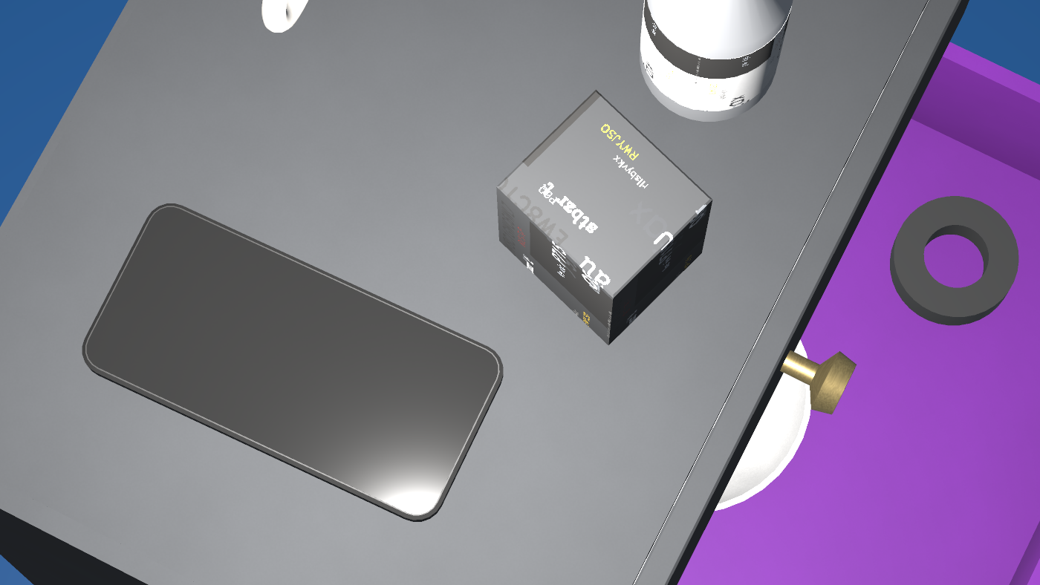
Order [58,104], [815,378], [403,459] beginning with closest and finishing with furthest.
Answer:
[403,459] → [815,378] → [58,104]

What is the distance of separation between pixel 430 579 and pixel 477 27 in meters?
0.230

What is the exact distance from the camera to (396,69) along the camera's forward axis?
1309 millimetres

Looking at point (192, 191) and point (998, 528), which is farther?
point (998, 528)

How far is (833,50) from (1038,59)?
25.82 inches

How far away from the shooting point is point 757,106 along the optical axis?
51.37 inches

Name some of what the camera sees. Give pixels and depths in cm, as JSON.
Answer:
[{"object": "box", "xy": [602, 217], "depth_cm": 120.6}]

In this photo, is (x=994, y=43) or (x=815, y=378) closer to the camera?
(x=815, y=378)

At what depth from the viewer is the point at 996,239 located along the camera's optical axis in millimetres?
1574

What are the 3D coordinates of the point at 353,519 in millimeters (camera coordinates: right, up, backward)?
(-66, -90, -1267)

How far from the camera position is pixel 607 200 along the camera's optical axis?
1208 millimetres

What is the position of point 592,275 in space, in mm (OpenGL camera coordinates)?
(27, 7, -1201)

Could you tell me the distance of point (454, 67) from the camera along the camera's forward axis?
51.55 inches

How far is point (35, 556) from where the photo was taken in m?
1.434

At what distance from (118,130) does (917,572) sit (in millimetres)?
482

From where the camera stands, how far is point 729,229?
50.91 inches

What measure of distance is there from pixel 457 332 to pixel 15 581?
2.192 feet

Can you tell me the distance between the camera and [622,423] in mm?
1275
